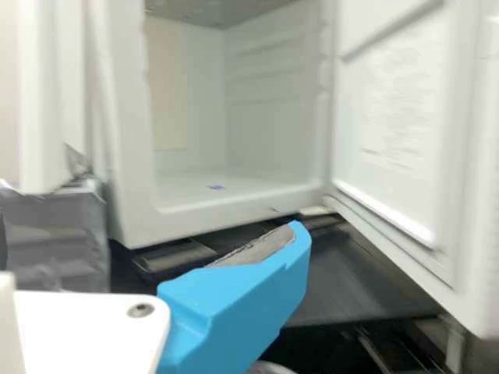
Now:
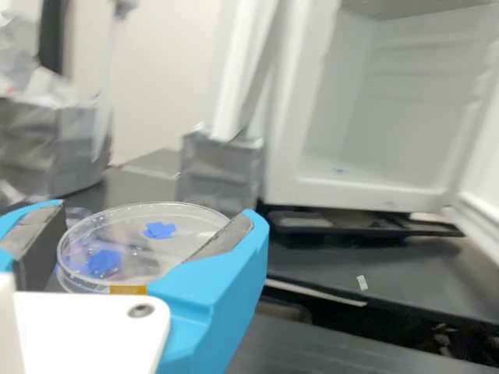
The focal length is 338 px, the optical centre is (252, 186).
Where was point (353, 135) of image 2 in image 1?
[231, 145]
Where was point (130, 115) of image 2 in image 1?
out of view
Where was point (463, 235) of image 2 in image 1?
[347, 222]
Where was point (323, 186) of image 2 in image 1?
[194, 211]
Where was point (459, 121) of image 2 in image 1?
[314, 113]
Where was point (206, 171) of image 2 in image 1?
[28, 235]
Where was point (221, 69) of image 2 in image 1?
[16, 107]
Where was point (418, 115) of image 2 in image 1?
[280, 114]
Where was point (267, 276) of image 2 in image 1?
hidden
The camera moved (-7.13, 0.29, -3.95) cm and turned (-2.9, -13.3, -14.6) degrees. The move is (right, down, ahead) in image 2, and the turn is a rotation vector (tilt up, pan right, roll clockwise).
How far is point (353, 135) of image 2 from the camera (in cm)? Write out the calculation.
In image 1: (231, 145)
Lens distortion: small
With the camera's turn undone = (231, 145) rotated by (2.9, 13.3, 14.6) degrees = (323, 133)
Shift in x = 323 - 353 = -30 px
Pixels from centre = 323 - 252 = 71 px
Depth = (focal length * move right - pixels from centre * move ahead) / shift = (338 * (-7.13) - 71 * (-3.95)) / (-30) = (-2409.94 - (-280.45)) / (-30) = -2129.49 / (-30) = 71.0 cm
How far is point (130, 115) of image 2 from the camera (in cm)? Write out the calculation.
In image 1: out of view, so can't triangulate
Depth by eye: about 131.2 cm
